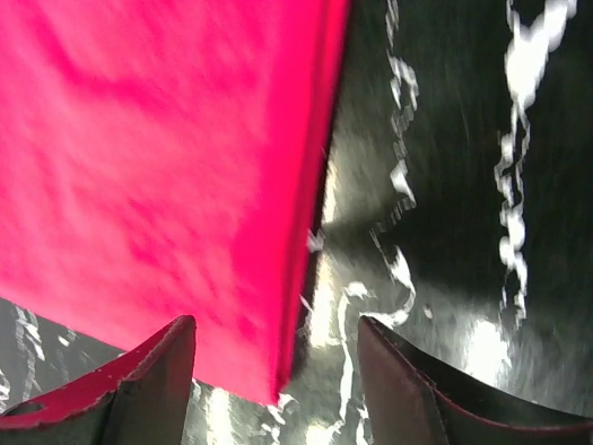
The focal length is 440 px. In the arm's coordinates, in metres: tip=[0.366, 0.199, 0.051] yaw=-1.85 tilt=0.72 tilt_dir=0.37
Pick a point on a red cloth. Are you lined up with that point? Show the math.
Red cloth: at (136, 140)
Where the gripper would land, going straight down: (324, 286)
Gap right in the picture ≈ -0.078 m
Gap up in the picture ≈ 0.059 m
Picture right, in the arm's axes = (cos(yaw), sin(yaw)) = (cos(-1.85), sin(-1.85)) = (-0.276, -0.961)
Picture up, in the arm's axes = (-sin(yaw), cos(yaw)) = (0.961, -0.276)
Move = gap right × picture right + gap up × picture up = -0.078 × (-0.276, -0.961) + 0.059 × (0.961, -0.276) = (0.078, 0.059) m
Goal = tip + move = (0.366, 0.199) + (0.078, 0.059) = (0.444, 0.258) m
Distance to move = √(0.078² + 0.059²) = 0.098 m
Lined up (within 0.02 m)? 0.098 ≥ 0.02, so no
